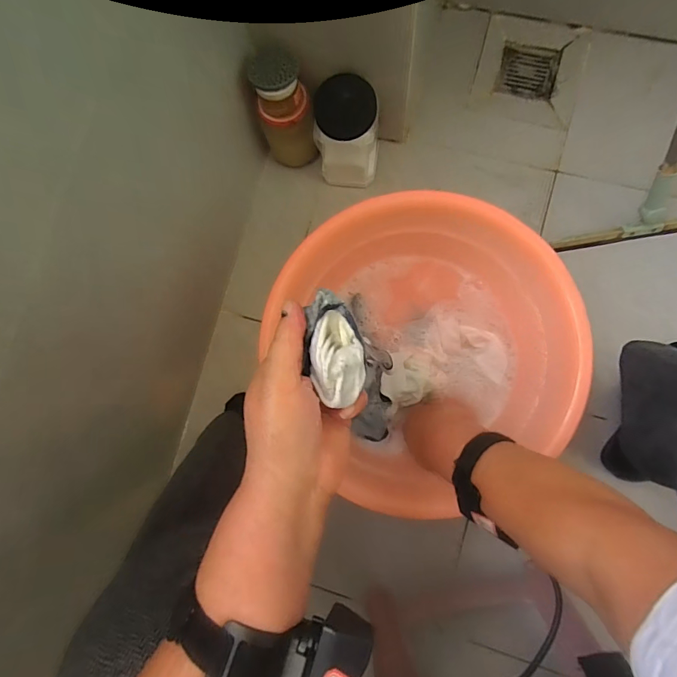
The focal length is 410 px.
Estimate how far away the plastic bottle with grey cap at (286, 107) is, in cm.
67.4
